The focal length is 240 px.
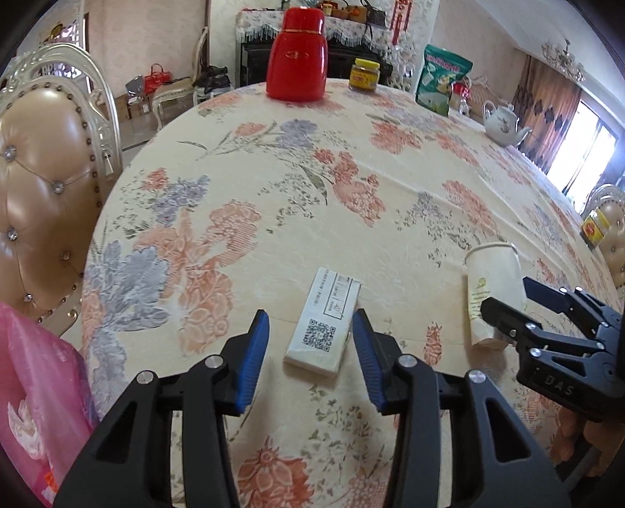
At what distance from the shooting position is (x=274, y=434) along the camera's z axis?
11.1 cm

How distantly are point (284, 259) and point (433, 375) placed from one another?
0.14 meters

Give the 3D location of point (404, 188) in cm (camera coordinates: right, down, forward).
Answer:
(11.6, -8.6, 27.7)

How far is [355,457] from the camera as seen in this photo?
10.5 cm

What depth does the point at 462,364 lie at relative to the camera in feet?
0.48

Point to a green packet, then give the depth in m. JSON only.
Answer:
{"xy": [441, 78], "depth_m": 0.531}

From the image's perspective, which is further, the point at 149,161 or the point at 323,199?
the point at 149,161

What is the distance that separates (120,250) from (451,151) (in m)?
0.56

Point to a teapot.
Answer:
(502,123)

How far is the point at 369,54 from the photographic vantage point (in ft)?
6.01

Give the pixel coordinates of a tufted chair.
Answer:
[39, 176]

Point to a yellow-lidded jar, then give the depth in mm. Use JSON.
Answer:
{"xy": [364, 74], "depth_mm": 548}

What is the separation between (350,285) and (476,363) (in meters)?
0.13

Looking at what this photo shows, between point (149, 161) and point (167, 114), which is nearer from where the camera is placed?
point (149, 161)

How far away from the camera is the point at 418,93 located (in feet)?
2.05

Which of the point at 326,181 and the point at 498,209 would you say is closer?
the point at 326,181

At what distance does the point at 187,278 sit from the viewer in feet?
0.55

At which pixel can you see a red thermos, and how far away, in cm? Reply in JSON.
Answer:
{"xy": [297, 55], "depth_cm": 36.6}

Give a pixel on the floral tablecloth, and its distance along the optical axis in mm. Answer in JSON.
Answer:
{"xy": [313, 188], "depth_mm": 252}

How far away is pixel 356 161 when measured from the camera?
0.30 metres

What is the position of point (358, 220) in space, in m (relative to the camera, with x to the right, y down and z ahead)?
(0.045, -0.036, 0.228)

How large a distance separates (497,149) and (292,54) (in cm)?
66.0

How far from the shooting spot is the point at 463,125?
2.012 feet
